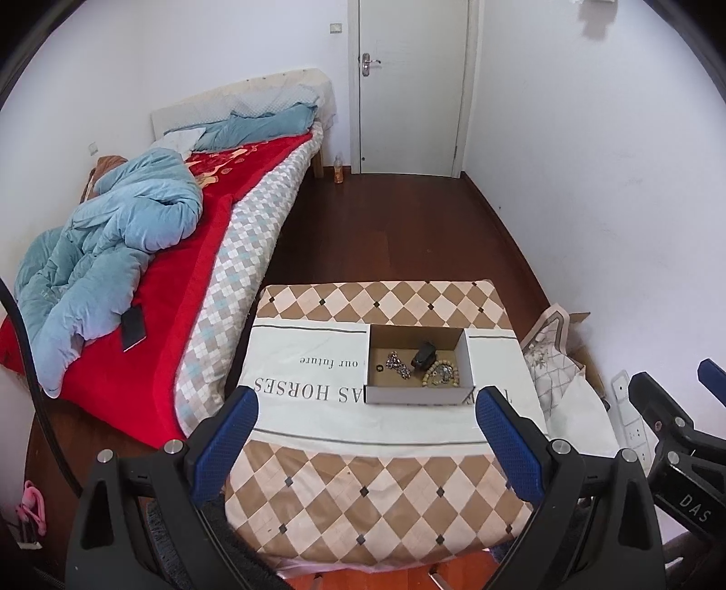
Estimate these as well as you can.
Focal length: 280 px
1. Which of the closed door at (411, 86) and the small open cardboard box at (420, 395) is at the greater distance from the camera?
the closed door
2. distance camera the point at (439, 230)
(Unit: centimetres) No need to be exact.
around 160cm
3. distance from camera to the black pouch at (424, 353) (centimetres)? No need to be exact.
around 47cm
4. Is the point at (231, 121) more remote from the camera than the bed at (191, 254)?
yes
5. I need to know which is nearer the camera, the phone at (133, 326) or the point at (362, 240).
the phone at (133, 326)
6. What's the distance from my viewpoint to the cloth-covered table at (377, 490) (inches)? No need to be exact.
around 14in
